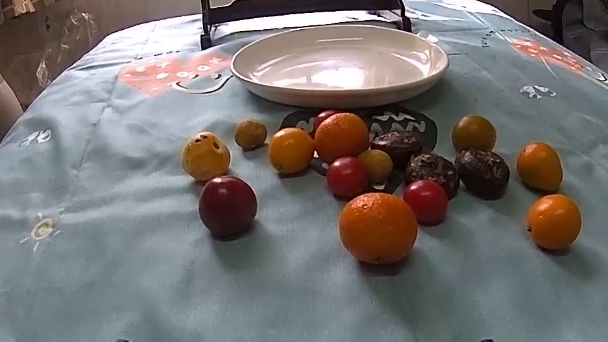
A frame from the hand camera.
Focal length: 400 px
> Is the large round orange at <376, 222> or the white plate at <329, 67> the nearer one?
the large round orange
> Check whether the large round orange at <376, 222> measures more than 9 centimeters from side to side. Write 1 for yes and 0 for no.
0
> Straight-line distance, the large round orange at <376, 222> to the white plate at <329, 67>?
325 millimeters
